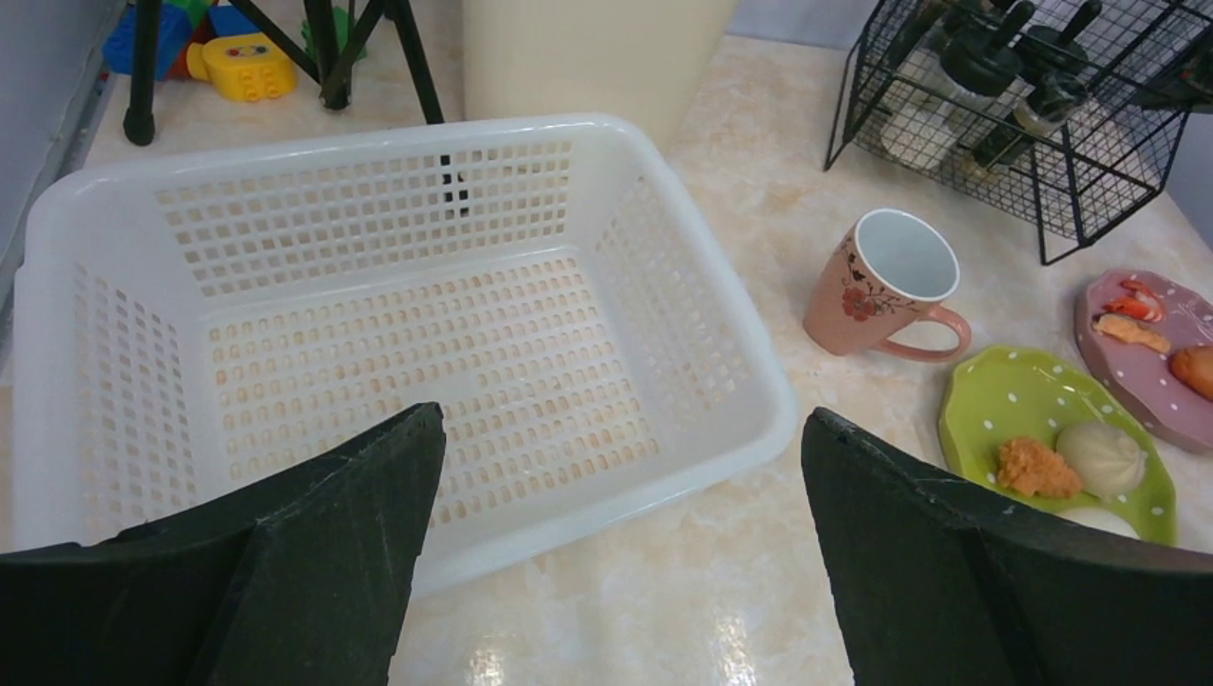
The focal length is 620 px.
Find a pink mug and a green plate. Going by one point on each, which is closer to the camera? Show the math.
Pink mug: at (907, 270), depth ≈ 46.0 cm
Green plate: at (1022, 393), depth ≈ 51.6 cm
Compare the depths: 46.0 < 51.6
Answer: pink mug
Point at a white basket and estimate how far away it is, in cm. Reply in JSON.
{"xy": [275, 292], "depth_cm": 40.4}
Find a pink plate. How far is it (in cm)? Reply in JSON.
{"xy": [1160, 400], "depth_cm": 54.7}
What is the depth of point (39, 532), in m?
0.231
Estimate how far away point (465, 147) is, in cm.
39.1
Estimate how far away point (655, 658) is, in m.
0.359
